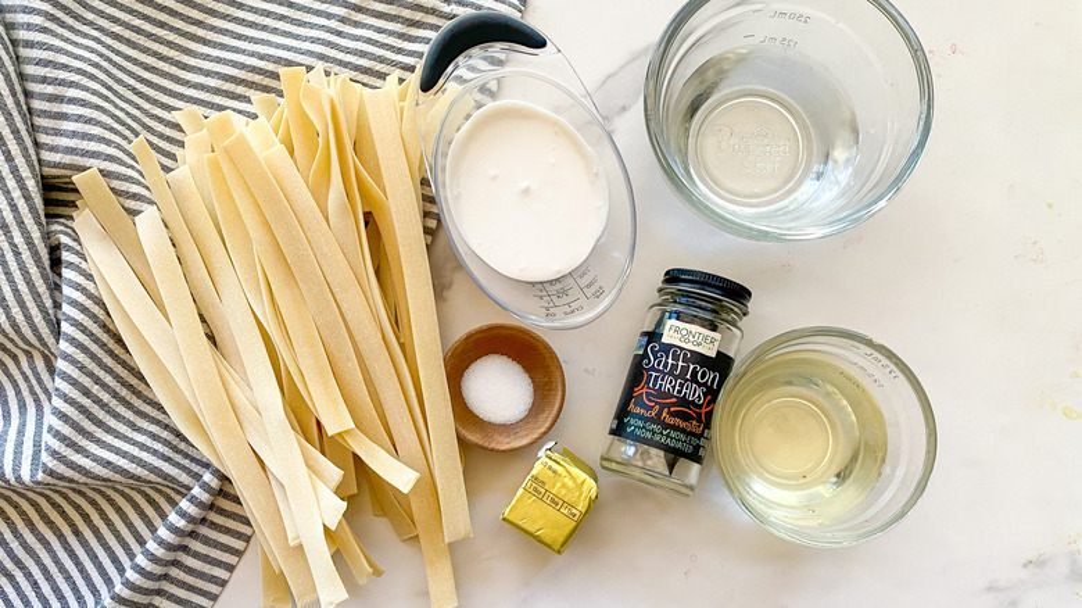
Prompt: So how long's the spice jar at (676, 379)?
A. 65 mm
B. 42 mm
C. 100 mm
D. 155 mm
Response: C. 100 mm

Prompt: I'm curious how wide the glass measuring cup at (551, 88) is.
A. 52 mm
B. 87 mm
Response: B. 87 mm

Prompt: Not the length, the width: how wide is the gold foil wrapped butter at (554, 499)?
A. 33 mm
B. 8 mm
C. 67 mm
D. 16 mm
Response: A. 33 mm

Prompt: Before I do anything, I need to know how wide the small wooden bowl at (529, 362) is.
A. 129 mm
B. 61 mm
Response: B. 61 mm

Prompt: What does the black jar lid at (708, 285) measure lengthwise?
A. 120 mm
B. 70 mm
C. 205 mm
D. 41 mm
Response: D. 41 mm

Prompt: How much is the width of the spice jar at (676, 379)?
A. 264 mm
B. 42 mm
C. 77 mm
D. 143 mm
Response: B. 42 mm

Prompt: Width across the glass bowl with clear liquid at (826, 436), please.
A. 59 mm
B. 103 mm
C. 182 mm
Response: B. 103 mm

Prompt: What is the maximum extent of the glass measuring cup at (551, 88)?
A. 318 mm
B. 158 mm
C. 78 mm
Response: B. 158 mm

